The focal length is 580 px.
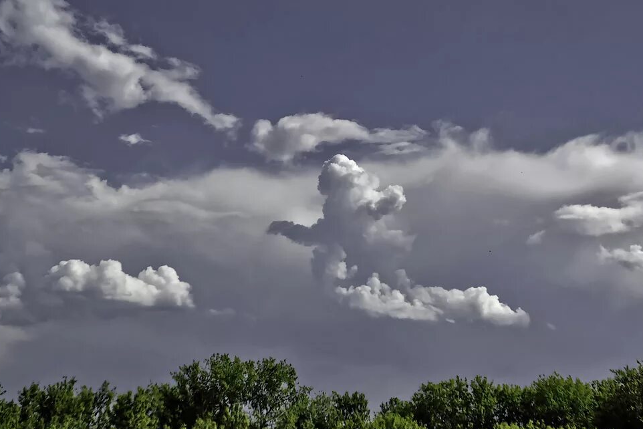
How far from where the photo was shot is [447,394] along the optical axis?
74189mm

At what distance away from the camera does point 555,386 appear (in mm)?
69250

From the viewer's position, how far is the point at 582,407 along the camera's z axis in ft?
220

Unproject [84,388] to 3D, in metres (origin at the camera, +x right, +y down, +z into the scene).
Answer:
(-30.43, 22.42, 74.34)

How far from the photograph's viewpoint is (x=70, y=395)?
73.4 meters

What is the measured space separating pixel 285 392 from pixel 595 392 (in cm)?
3863

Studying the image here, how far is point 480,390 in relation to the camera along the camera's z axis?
241 ft

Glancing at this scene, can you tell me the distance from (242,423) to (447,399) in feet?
85.5

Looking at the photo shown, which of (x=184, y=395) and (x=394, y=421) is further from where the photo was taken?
(x=184, y=395)

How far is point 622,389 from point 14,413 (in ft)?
234

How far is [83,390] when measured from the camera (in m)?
74.2

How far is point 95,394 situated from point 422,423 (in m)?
42.3

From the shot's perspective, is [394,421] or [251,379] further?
[251,379]

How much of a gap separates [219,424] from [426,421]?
26417 millimetres

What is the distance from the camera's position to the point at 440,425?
72706mm

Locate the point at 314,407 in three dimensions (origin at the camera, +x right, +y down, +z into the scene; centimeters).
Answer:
(-94, 2603, 7753)

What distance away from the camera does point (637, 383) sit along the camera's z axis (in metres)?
63.1

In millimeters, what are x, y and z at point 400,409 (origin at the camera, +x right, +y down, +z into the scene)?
(10794, 26698, 78663)

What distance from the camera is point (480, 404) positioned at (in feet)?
238

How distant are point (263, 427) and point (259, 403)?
3523mm
